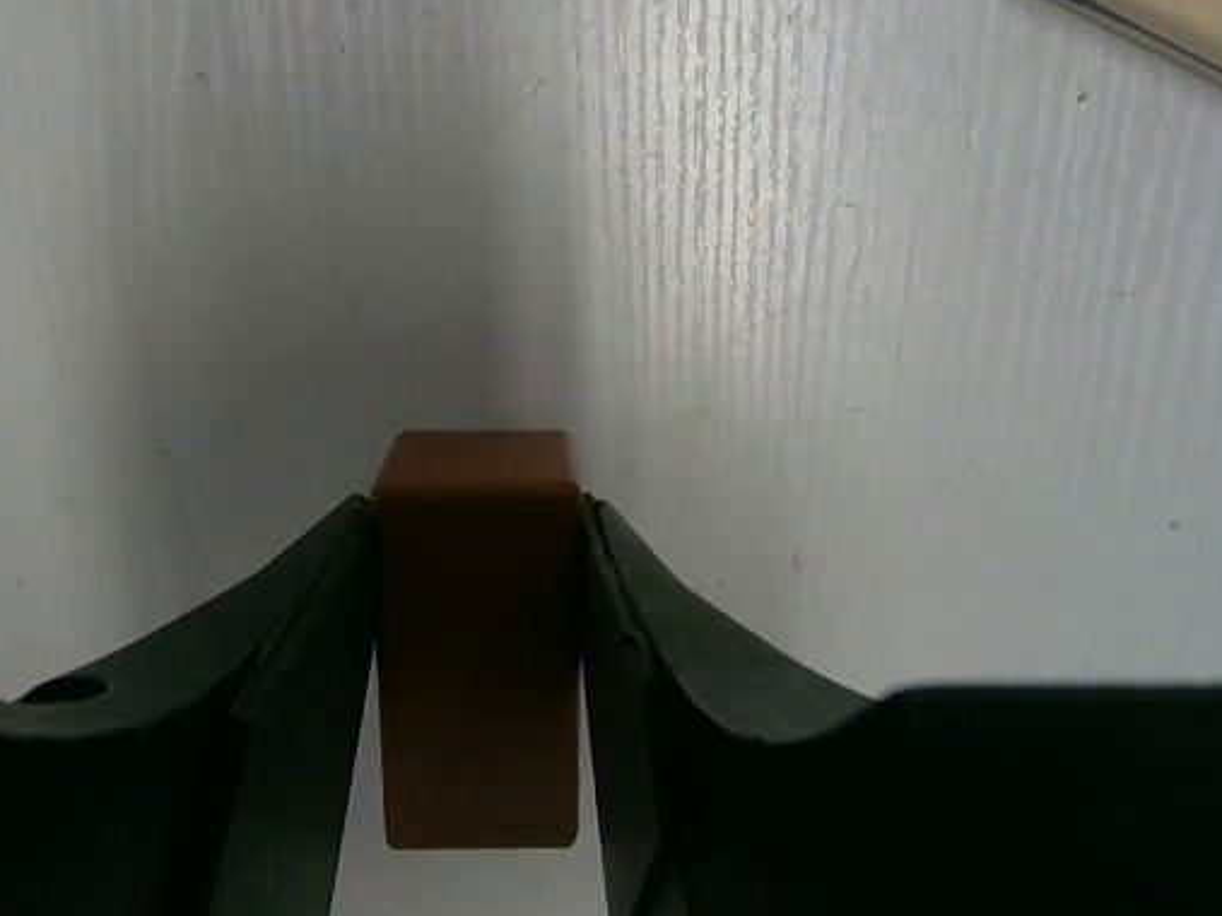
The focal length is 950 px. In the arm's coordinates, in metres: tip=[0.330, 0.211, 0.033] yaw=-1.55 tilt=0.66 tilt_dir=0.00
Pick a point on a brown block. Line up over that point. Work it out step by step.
Brown block: at (478, 509)
Spot straight below the gripper: (478, 519)
Gap right in the image ≈ 0.001 m
Gap up in the image ≈ 0.007 m
Image right, in the arm's axes = (cos(yaw), sin(yaw)) = (cos(-1.55), sin(-1.55)) = (0.021, -1.000)
Image up, in the arm's axes = (-sin(yaw), cos(yaw)) = (1.000, 0.021)
Move = gap right × image right + gap up × image up = 0.001 × (0.021, -1.000) + 0.007 × (1.000, 0.021) = (0.007, -0.001) m
Target = tip + move = (0.330, 0.211) + (0.007, -0.001) = (0.337, 0.210) m
Distance to move = √(0.007² + (-0.001)²) = 0.007 m
Lined up before moving (within 0.02 m)? 0.007 < 0.02, so yes
